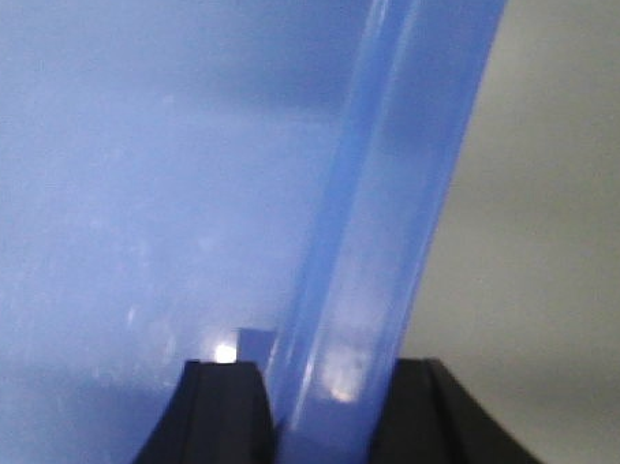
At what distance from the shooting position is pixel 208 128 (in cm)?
15.2

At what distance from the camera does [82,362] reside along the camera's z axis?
0.15 meters

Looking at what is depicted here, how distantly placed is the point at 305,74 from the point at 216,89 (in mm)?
20

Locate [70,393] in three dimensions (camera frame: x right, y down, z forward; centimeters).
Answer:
(-5.4, 3.7, 15.4)

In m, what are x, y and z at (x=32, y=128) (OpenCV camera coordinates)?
(-0.062, -0.023, 0.152)

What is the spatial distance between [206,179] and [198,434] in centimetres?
7.5

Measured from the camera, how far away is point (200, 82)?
0.15 meters

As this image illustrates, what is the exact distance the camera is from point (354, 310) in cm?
10.4

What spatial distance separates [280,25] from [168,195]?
46 mm

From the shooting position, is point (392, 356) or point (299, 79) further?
point (299, 79)

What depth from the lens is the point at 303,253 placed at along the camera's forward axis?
15.2 centimetres

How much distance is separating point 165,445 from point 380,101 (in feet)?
0.22

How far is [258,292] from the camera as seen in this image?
0.15 meters

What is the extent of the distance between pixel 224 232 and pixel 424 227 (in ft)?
0.19

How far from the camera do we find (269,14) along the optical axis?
0.498 feet

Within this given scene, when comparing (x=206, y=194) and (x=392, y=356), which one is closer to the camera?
(x=392, y=356)

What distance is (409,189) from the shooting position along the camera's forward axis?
107 mm

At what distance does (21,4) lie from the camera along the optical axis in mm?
151

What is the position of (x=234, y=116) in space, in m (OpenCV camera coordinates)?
(-0.017, -0.026, 0.151)

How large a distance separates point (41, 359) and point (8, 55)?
0.07 m

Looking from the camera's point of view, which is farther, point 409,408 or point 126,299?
point 126,299
